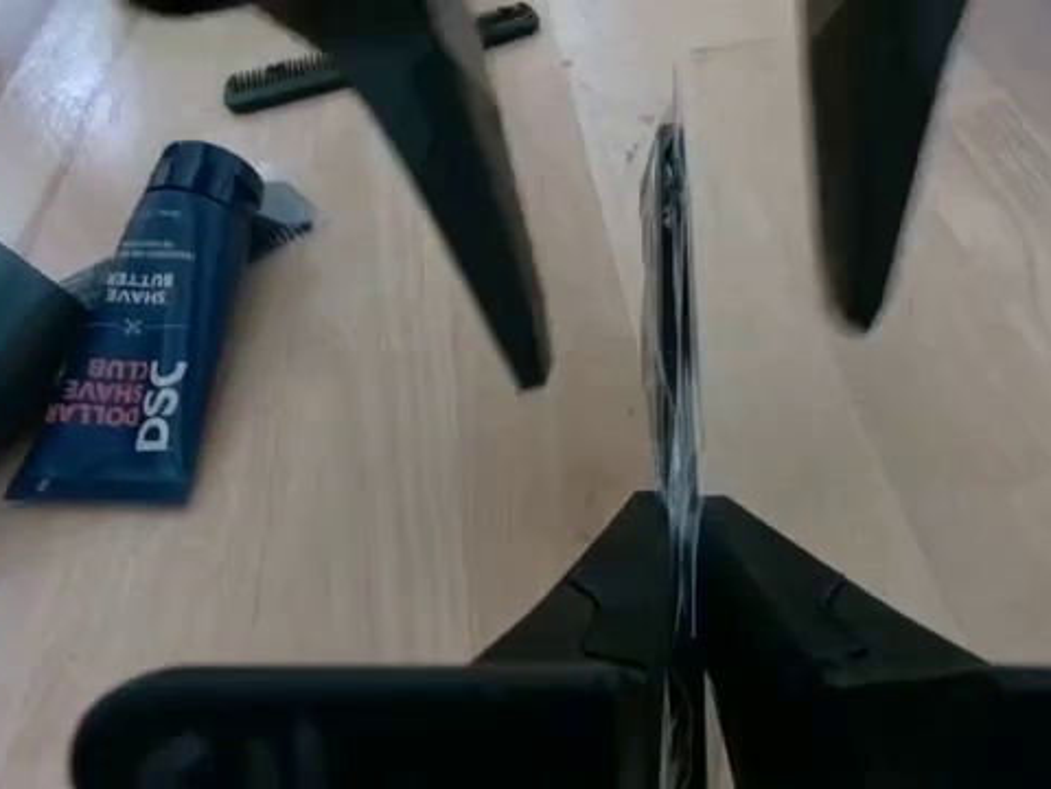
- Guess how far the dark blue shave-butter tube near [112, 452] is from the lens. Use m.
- Relative to the camera, the dark blue shave-butter tube near [112, 452] sits at a depth of 0.174m.
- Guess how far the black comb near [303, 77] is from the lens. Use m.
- Relative to the camera, the black comb near [303, 77] sits at a depth of 0.274m.
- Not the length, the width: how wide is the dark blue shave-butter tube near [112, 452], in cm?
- The dark blue shave-butter tube near [112, 452] measures 3.6cm across.
